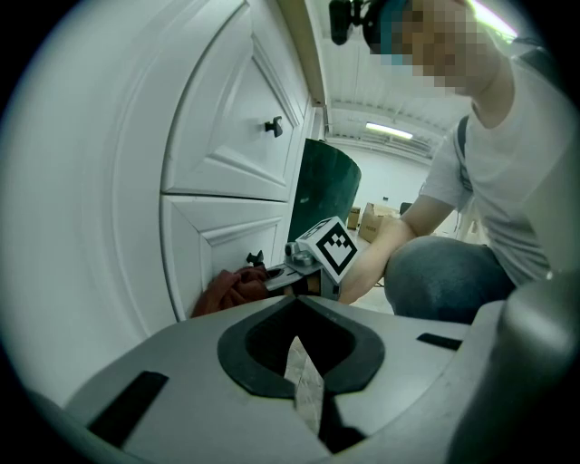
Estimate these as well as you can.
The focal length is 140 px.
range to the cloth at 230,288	13 cm
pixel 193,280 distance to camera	11 cm
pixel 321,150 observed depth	49 cm
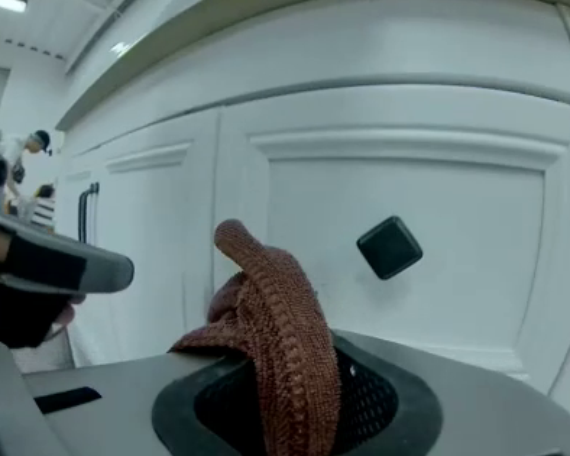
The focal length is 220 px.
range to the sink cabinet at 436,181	11 cm
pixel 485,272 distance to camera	10 cm
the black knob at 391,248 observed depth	11 cm
